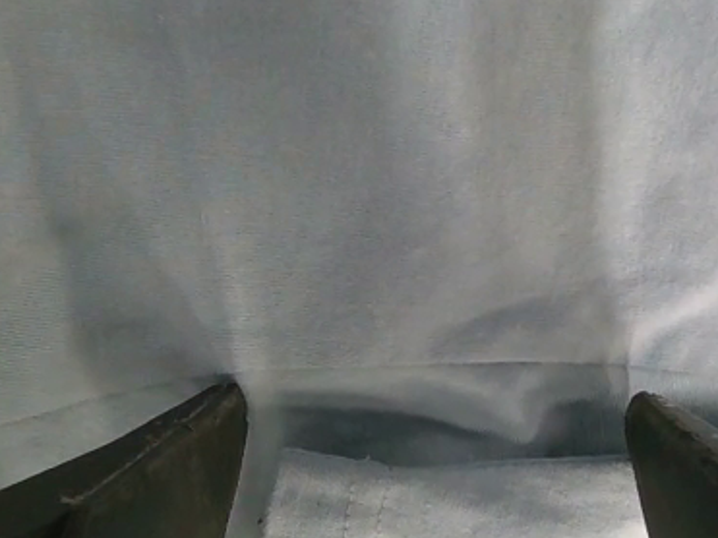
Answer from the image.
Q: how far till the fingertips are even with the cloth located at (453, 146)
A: 25 millimeters.
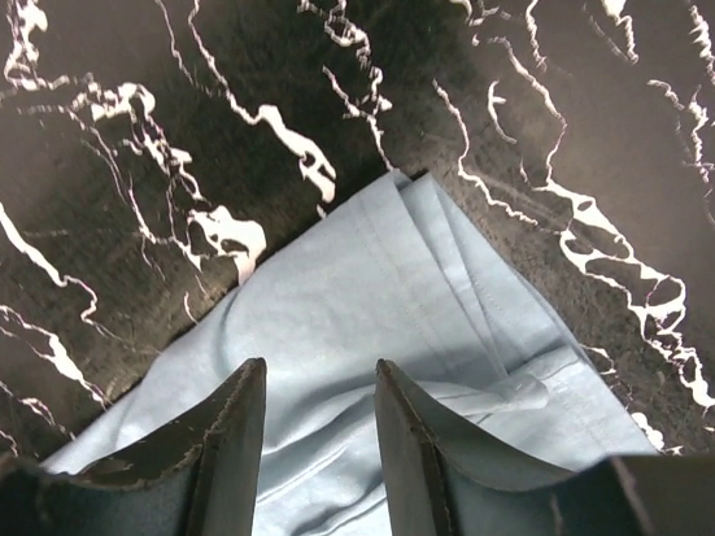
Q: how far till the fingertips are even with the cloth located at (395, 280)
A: 86 millimeters.
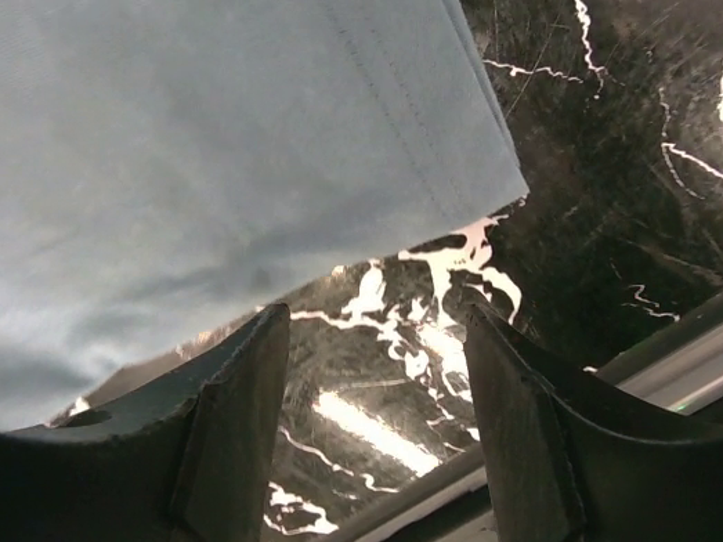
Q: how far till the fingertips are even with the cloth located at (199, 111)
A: 25 millimeters.
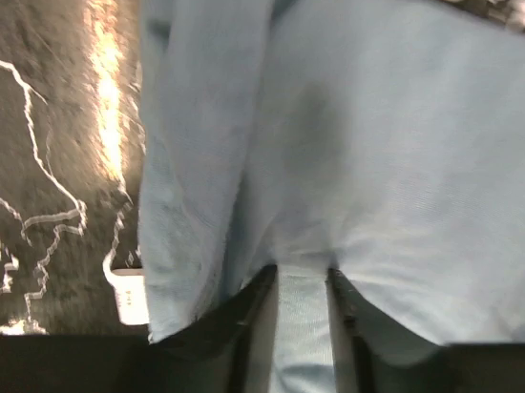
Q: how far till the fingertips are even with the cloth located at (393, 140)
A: 22 millimeters.
